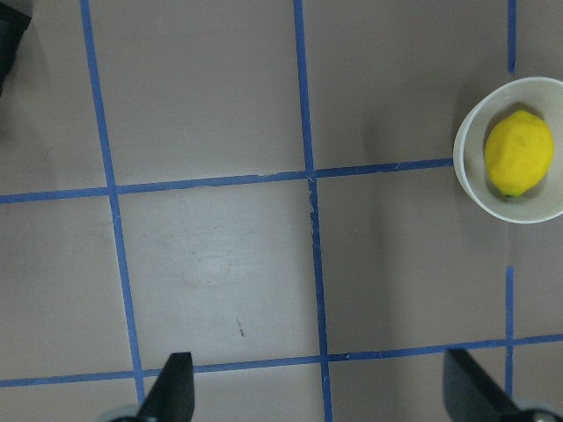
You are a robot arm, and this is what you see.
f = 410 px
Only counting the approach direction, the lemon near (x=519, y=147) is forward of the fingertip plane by 284 mm.
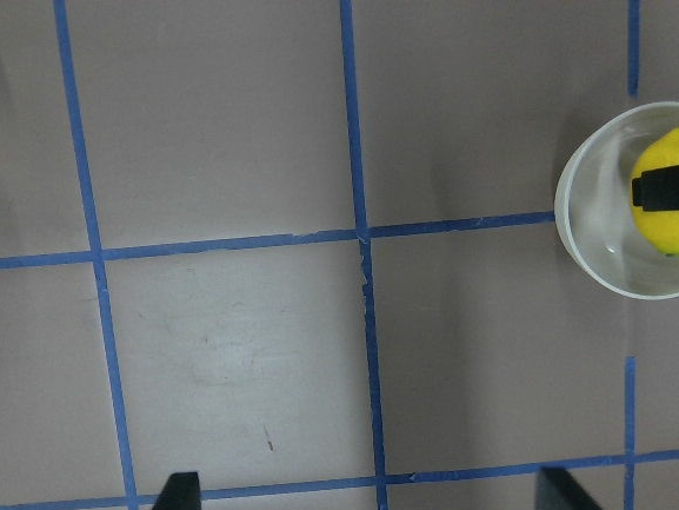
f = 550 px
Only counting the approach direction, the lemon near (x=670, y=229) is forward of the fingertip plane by 266 mm.
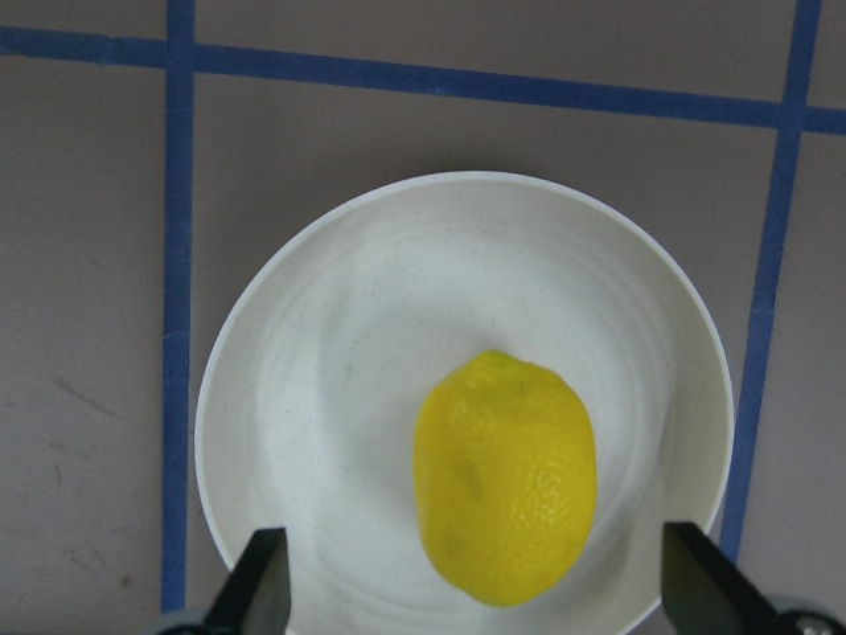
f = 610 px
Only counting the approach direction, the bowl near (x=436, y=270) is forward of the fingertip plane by 83 mm.
